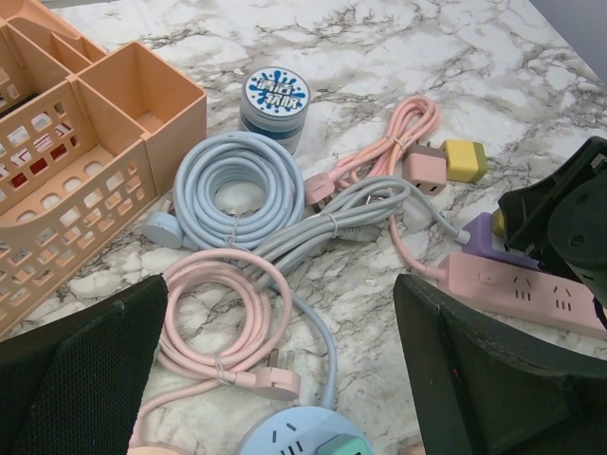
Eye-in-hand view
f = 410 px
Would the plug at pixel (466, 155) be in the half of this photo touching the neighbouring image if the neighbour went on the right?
Yes
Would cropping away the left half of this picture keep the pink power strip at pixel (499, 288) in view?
Yes
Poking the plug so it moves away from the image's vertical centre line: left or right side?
Left
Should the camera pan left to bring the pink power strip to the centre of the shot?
No
